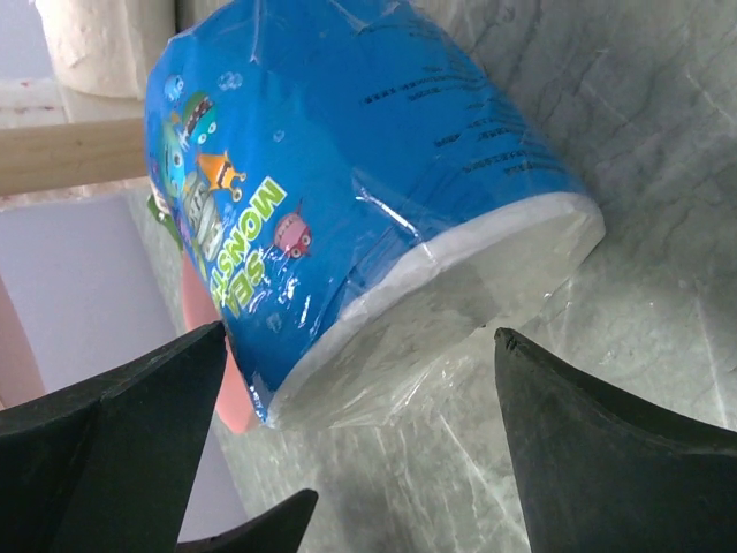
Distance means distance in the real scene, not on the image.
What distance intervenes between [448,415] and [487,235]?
169mm

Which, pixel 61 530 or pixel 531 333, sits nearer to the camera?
pixel 61 530

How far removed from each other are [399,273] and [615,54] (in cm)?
9.9

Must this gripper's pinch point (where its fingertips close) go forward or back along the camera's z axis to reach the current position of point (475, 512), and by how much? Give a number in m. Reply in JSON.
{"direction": "forward", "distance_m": 0.107}

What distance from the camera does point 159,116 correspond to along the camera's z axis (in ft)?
0.460

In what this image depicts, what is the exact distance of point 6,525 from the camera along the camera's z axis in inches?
2.55

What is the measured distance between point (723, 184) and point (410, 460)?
0.739 feet

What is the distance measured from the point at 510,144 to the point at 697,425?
0.071 metres

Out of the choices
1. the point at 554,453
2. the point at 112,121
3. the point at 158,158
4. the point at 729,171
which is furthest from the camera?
the point at 112,121

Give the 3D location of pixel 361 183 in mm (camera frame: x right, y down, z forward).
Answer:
(-2, -20, 110)

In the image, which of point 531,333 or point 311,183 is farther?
point 531,333

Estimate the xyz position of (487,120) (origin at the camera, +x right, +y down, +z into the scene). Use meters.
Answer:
(0.029, -0.038, 0.120)

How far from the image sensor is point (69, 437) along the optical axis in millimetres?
77

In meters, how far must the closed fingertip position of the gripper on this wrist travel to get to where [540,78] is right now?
0.103

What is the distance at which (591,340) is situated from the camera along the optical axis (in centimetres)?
17.3

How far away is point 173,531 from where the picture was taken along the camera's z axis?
115 millimetres

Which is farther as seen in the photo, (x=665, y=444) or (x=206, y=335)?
(x=206, y=335)

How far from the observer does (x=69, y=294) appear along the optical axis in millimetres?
838

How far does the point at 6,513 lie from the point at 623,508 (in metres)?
0.084

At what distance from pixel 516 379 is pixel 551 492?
3.0cm

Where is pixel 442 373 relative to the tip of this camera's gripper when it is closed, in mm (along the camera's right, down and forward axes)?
(40, 31, 100)

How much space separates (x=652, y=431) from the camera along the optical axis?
0.072m

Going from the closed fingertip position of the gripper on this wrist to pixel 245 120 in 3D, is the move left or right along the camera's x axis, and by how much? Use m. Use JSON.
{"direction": "left", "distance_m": 0.027}

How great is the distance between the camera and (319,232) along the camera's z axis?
4.36 inches

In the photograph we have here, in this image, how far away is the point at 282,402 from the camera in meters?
0.121

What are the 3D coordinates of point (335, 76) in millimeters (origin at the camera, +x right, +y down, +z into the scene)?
(-8, -49, 122)

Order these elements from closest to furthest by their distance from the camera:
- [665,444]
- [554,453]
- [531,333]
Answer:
[665,444] → [554,453] → [531,333]
